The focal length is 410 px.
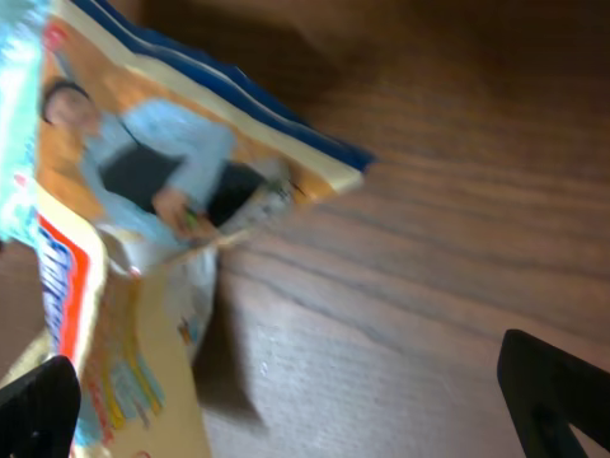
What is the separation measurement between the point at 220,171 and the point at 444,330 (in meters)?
0.128

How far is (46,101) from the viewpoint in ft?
0.415

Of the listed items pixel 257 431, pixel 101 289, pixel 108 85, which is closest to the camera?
pixel 101 289

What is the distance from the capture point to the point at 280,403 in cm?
21.1

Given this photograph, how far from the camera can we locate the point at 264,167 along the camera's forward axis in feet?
0.400

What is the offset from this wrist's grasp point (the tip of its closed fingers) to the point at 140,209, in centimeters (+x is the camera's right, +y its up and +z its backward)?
(-3.8, 4.0, -1.5)

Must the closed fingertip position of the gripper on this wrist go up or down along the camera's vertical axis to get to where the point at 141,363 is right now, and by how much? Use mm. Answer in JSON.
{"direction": "down", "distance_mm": 20}

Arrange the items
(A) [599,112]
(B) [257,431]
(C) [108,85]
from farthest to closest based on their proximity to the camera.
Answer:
(B) [257,431] → (A) [599,112] → (C) [108,85]

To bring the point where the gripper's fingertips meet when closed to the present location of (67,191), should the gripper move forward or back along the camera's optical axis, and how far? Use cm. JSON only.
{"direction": "forward", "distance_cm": 1.8}

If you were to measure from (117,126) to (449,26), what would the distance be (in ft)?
0.430

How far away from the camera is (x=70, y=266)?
11.2cm

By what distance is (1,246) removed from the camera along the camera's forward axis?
0.736ft

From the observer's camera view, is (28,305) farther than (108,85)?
Yes

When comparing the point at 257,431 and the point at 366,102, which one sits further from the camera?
the point at 257,431

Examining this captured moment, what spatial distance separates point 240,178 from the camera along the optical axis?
0.388ft

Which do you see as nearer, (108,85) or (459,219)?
(108,85)

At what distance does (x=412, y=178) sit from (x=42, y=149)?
0.138 metres

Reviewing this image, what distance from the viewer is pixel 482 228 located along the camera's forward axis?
0.582ft

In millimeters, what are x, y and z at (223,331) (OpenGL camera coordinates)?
(-42, -52, -208)

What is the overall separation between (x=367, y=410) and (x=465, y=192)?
0.112m

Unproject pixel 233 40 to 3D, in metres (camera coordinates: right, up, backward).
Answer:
(-0.032, 0.084, -0.180)

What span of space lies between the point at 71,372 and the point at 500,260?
16.2cm

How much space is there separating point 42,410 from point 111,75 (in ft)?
0.351

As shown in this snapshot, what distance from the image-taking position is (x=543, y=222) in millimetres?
173

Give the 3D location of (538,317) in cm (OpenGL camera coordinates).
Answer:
(9.8, -3.7, -18.0)

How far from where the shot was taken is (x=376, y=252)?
18.7 cm

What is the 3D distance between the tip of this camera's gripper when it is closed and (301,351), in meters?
0.111
